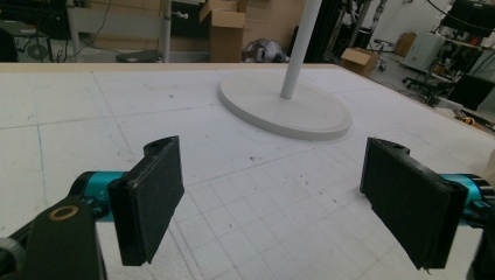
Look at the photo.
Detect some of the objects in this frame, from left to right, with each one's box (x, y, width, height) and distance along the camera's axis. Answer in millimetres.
- cardboard box: [200, 0, 48, 63], 2074 mm
- white round base stand: [219, 72, 134, 68], 364 mm
- cardboard box: [243, 0, 63, 50], 3020 mm
- cardboard box: [341, 48, 37, 29], 2772 mm
- cardboard box: [395, 33, 22, 24], 4109 mm
- black office chair: [402, 43, 53, 63], 3269 mm

